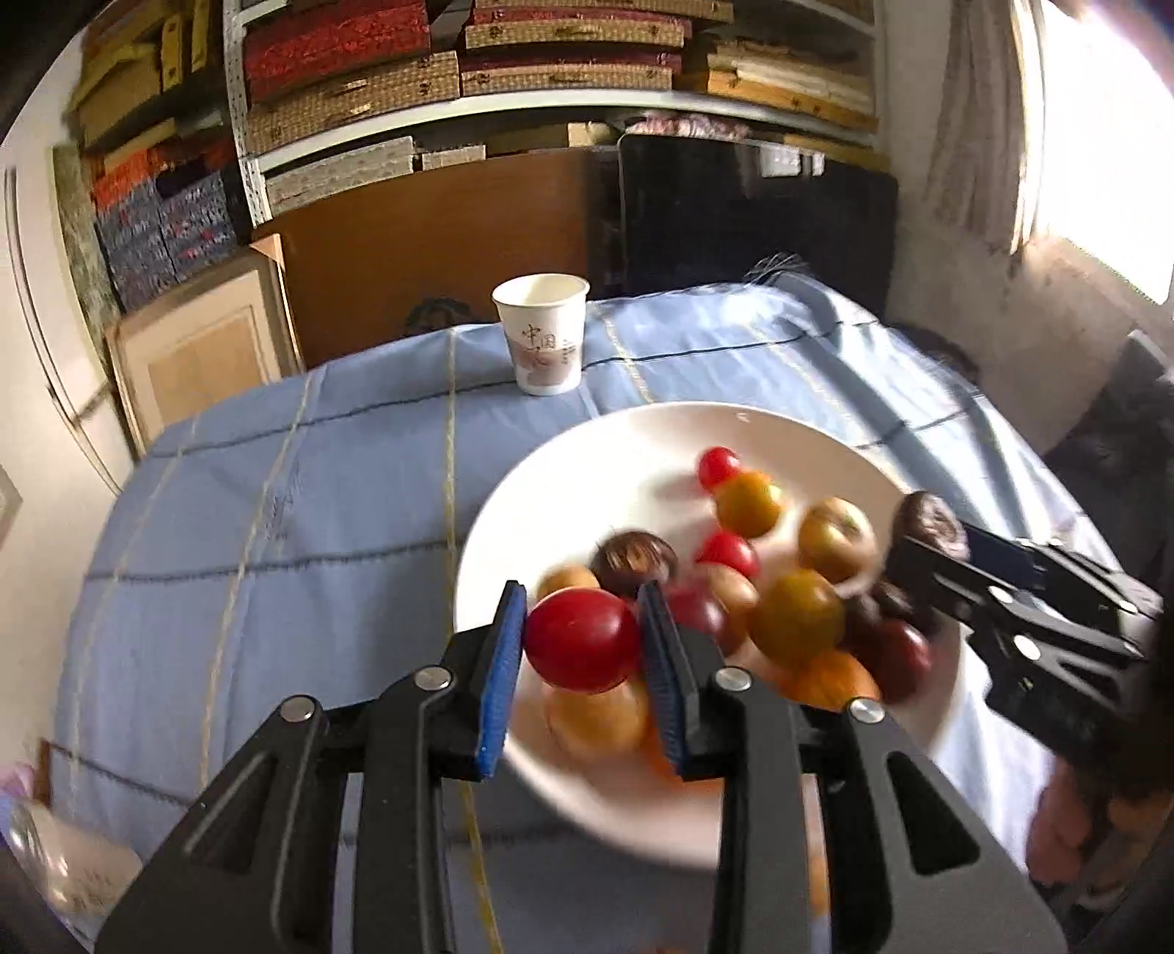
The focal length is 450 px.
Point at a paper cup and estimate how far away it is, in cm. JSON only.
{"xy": [540, 310], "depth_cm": 30.6}
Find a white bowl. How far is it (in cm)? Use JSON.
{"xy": [617, 472], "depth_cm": 27.0}
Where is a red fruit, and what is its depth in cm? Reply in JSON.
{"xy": [723, 548], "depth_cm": 20.5}
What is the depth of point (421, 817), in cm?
4.3
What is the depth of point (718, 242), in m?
1.036
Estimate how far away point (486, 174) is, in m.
0.897
